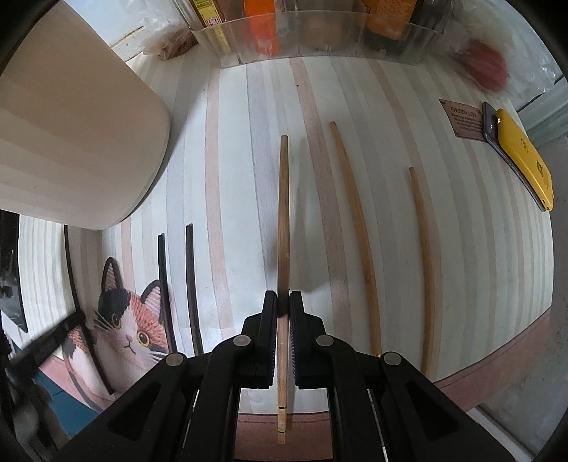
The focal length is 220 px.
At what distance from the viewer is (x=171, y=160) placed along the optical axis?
177 mm

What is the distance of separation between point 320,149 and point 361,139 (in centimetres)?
3.8

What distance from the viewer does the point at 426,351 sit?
0.15 m

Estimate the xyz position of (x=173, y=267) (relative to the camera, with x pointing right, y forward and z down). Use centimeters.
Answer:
(-9.8, 17.6, 2.4)

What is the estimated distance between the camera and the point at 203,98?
17.9 cm

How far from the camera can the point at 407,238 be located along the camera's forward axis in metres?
0.16

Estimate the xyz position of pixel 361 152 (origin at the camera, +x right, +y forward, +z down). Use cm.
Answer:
(6.4, 16.3, -7.3)

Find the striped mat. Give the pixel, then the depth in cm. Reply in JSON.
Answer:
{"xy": [248, 149], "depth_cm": 17.1}

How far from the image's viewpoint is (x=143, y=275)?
0.18 meters

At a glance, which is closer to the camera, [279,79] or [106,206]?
[106,206]

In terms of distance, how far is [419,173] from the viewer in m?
0.16

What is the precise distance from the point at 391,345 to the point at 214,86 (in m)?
0.30

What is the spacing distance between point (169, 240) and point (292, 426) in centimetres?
20.9

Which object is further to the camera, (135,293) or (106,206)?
(135,293)

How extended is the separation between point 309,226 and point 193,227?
0.10m

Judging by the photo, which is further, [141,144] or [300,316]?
[141,144]

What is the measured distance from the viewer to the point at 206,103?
17.8 cm

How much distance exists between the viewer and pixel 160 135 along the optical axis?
0.525ft
